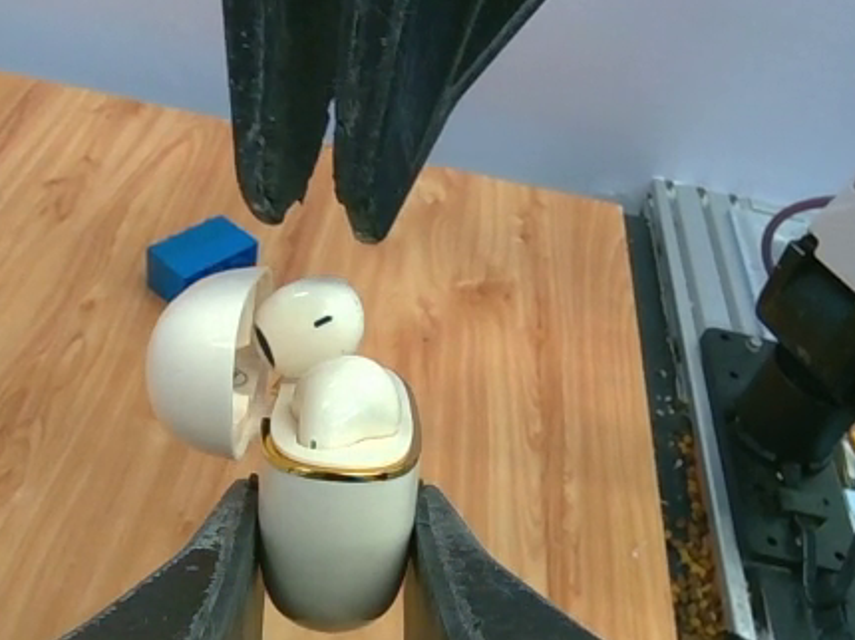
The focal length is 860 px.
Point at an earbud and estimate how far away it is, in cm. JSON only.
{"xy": [346, 404], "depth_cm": 11.5}
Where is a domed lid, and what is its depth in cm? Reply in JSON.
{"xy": [205, 364], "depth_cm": 11.2}
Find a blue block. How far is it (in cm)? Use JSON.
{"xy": [211, 249], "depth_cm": 55.8}
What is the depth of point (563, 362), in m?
0.584
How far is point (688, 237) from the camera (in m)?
0.718
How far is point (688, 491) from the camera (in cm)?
54.2
